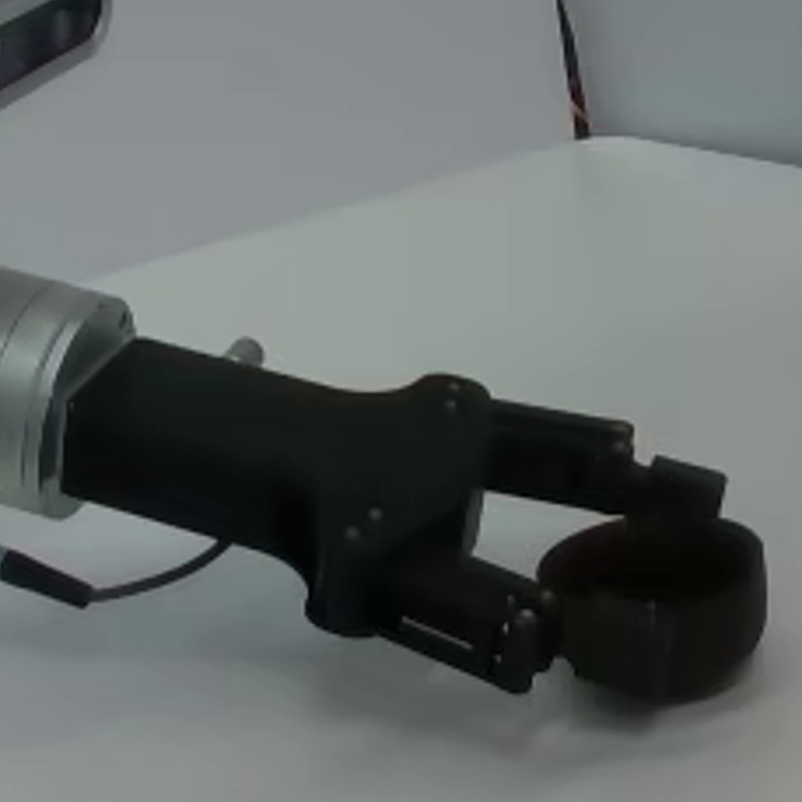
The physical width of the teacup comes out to 0.046 meters.
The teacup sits 0.471 meters from the camera.
